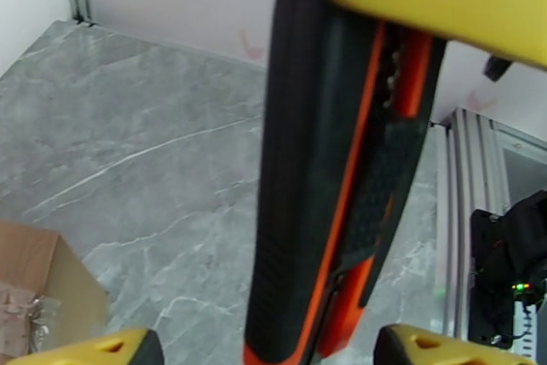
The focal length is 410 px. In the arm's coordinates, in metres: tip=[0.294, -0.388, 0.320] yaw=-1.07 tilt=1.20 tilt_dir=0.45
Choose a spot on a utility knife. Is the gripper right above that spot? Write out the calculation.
Utility knife: at (330, 180)
Going straight down, the gripper lands at: (283, 343)
Error right in the picture ≈ 0.001 m
Error up in the picture ≈ 0.016 m
Picture right, in the arm's axes = (cos(yaw), sin(yaw)) = (cos(-1.07), sin(-1.07)) = (0.480, -0.877)
Picture up, in the arm's axes = (-sin(yaw), cos(yaw)) = (0.877, 0.480)
Move = error right × picture right + error up × picture up = 0.001 × (0.480, -0.877) + 0.016 × (0.877, 0.480) = (0.015, 0.007) m
New position = tip + move = (0.294, -0.388) + (0.015, 0.007) = (0.309, -0.381) m
Distance to move = √(0.015² + 0.007²) = 0.017 m
Lined up (within 0.02 m)? 0.017 < 0.02, so yes
